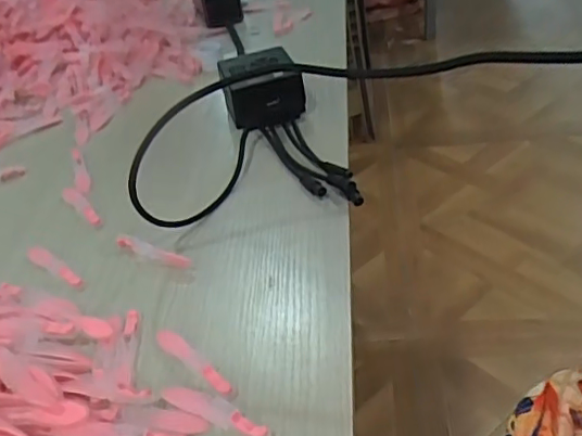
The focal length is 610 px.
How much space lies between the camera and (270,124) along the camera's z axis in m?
0.621

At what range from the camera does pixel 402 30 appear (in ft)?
8.129

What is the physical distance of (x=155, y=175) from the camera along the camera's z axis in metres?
0.679

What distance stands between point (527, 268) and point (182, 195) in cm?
99.1

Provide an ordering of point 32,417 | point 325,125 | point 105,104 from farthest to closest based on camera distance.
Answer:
point 105,104
point 325,125
point 32,417

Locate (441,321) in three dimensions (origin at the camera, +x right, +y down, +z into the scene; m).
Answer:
(0.325, 0.224, 1.328)

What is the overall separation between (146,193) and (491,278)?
956 mm

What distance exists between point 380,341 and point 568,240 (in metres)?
0.560

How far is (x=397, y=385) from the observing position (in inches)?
47.37

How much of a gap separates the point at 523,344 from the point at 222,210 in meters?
0.968

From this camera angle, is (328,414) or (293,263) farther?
(293,263)

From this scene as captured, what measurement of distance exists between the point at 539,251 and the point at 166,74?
1043mm

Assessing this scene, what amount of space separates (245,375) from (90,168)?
328 millimetres

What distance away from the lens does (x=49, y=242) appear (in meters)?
0.516

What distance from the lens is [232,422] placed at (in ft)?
1.164

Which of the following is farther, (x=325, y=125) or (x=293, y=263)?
(x=325, y=125)

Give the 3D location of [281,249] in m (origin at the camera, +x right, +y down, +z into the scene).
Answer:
(-0.007, 0.025, 0.479)

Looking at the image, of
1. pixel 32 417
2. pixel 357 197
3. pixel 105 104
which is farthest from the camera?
pixel 105 104

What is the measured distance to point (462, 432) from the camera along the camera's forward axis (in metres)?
1.123

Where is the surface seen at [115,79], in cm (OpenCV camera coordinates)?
(-21.9, -17.3, 76.7)

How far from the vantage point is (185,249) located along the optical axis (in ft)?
1.618

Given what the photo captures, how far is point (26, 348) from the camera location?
0.413m

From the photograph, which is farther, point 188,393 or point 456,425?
point 456,425
